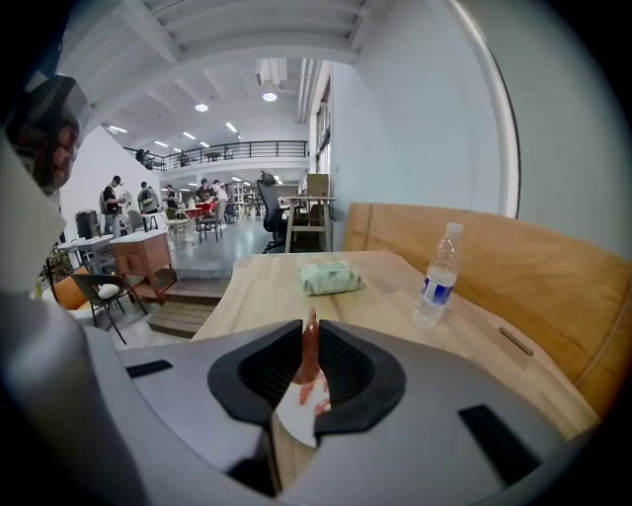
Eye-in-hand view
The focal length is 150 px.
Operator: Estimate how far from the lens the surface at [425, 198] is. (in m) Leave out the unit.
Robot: 0.625
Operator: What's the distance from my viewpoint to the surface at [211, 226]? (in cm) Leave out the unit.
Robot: 398.5
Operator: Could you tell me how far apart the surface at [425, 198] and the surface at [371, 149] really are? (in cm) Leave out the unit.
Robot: 76.7
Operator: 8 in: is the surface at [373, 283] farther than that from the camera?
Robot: yes
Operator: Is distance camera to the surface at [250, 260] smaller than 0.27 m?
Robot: no
